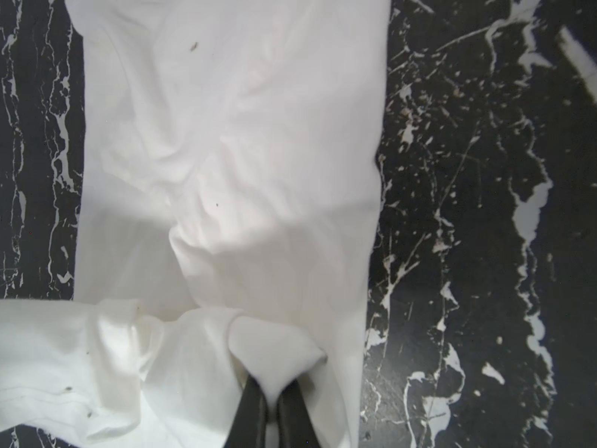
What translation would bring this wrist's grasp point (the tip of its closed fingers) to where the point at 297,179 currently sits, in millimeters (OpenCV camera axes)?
(8, -76, 52)

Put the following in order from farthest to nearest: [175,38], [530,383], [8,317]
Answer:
[175,38]
[530,383]
[8,317]

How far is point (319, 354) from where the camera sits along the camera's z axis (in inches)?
3.28

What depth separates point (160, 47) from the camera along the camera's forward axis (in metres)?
0.163

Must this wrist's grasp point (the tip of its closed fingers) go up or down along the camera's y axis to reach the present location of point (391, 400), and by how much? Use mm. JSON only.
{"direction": "down", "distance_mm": 43}

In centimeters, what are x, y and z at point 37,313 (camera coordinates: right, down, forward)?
(-11.8, 3.8, 10.1)

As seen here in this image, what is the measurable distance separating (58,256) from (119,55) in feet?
0.530

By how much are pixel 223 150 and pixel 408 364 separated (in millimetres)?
159

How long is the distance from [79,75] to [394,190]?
25.6 centimetres

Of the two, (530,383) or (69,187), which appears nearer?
(530,383)

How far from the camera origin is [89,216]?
0.183m

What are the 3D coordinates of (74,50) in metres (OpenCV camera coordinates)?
(-0.185, -0.134, 0.190)

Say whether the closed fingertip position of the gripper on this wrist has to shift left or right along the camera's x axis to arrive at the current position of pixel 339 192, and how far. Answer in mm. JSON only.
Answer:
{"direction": "right", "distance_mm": 31}

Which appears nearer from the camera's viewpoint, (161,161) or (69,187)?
(161,161)

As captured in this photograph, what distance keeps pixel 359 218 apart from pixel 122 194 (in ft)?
0.548

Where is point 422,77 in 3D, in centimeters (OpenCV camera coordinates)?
(6.8, -7.5, 14.7)

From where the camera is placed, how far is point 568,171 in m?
0.137

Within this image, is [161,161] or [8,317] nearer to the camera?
[8,317]

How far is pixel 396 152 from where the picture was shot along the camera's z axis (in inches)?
5.87

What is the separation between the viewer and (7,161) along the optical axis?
0.205 metres

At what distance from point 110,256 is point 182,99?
122 millimetres

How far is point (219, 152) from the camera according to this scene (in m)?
0.152

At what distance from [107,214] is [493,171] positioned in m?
0.250

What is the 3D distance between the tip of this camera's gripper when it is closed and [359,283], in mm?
69

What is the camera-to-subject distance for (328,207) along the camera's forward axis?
5.69 inches

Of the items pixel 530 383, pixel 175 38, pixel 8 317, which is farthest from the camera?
pixel 175 38

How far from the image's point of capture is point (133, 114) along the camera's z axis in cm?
17.0
